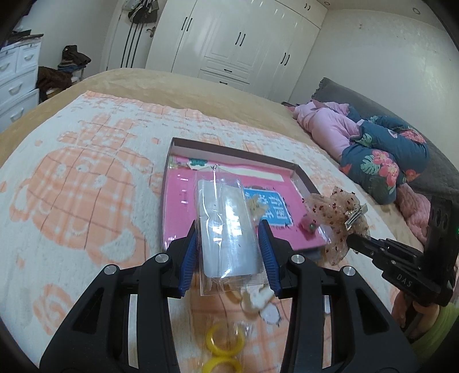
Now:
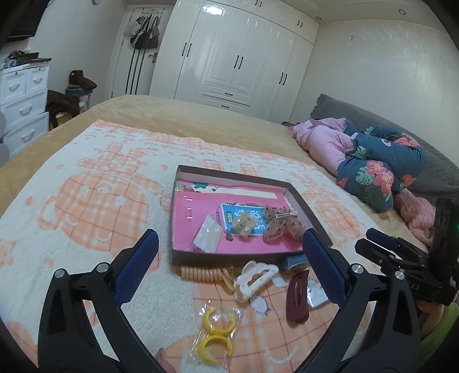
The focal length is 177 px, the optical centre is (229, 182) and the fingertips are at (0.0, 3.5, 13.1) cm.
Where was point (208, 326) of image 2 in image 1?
[212, 347]
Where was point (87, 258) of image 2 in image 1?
[59, 259]
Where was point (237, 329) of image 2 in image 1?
[246, 346]
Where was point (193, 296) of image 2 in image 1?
[191, 307]
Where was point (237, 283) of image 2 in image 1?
[246, 291]
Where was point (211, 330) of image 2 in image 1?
[215, 351]
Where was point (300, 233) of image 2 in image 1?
[310, 223]
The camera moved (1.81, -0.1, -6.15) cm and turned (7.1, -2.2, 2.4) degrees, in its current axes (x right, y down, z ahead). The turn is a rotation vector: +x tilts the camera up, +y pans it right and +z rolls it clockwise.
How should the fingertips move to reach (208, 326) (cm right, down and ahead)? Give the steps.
Same point in image 1: (212, 347)
Lens distortion: too large to triangulate
Estimated depth ≈ 14.7 cm
Right of the camera ≈ -2.3 cm
Down from the camera ≈ 16.0 cm
Offset = (right, down, depth) − fingertips = (-2.3, 16.0, 14.7) − (0.0, 3.5, 13.1) = (-2.3, 12.5, 1.6) cm
Would the fingertips close on that exact spot? no
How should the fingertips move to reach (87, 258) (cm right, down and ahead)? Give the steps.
Same point in image 1: (59, 259)
Lens distortion: too large to triangulate
Estimated depth ≈ 16.5 cm
Right of the camera ≈ -19.3 cm
Down from the camera ≈ 10.3 cm
Offset = (right, down, depth) − fingertips = (-19.3, 10.3, 16.5) − (0.0, 3.5, 13.1) = (-19.3, 6.8, 3.4) cm
Would the fingertips close on that exact spot? no
